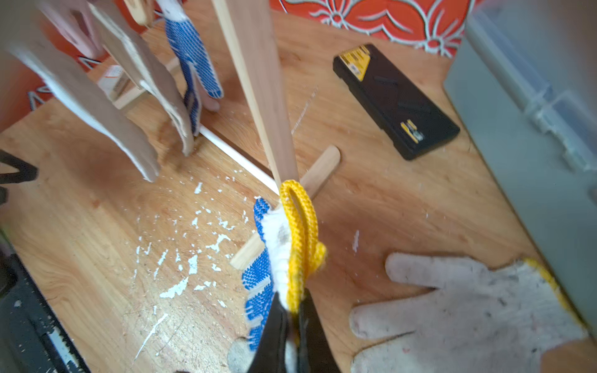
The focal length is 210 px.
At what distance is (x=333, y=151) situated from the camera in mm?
336

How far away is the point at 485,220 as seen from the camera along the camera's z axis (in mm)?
279

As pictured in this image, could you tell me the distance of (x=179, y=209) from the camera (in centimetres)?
32.9

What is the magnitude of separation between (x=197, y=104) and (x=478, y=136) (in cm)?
44.3

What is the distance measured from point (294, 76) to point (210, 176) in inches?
10.30

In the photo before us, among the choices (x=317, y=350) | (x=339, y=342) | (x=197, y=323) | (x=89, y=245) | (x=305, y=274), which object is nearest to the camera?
(x=317, y=350)

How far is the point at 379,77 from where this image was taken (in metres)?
0.380

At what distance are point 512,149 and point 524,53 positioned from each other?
10.3 centimetres

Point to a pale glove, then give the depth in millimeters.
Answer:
[469,310], 234 millimeters

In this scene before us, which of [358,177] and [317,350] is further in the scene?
[358,177]

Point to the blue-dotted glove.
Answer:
(258,281)

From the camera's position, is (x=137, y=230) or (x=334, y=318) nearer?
(x=334, y=318)

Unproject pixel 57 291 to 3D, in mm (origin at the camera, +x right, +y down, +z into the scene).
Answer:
(-327, 142, 290)

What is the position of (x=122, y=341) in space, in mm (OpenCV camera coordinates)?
(-208, 183, 256)

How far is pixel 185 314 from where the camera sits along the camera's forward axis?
26.2cm

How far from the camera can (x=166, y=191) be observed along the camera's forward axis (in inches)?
13.63

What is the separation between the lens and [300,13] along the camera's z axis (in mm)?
568

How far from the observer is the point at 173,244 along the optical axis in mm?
305

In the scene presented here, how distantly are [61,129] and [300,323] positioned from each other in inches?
24.83
